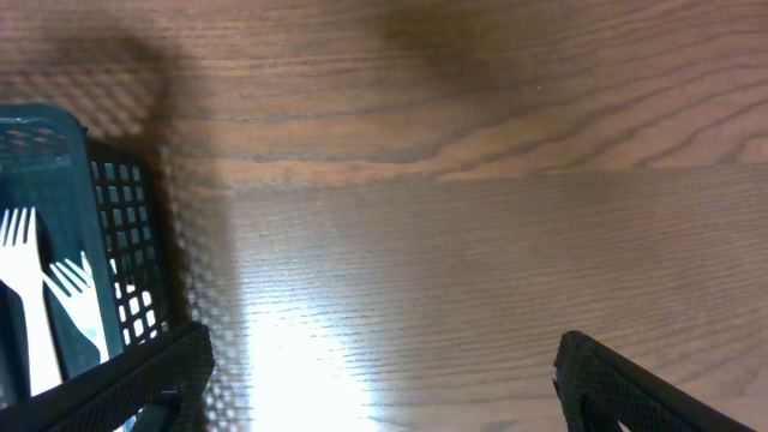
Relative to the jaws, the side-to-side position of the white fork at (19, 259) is 0.229 metres left.
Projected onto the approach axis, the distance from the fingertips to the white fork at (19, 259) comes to 0.136 metres.
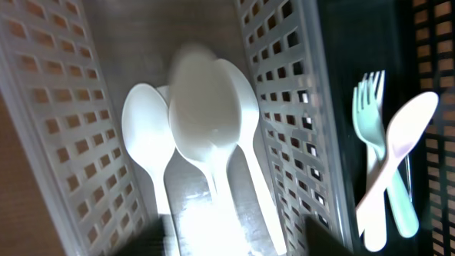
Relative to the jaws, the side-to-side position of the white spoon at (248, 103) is 0.013 metres right.
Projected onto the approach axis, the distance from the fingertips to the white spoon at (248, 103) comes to 0.118 metres.
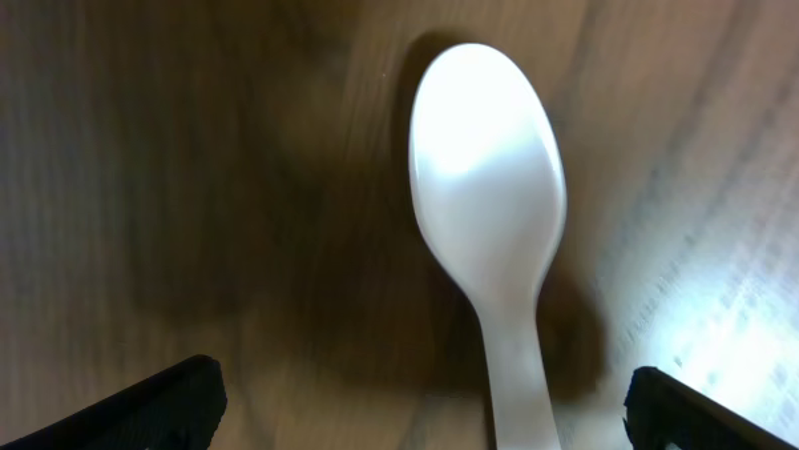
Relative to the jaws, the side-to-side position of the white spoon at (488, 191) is 0.015 metres right.
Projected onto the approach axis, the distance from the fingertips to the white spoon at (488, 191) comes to 0.021 metres.
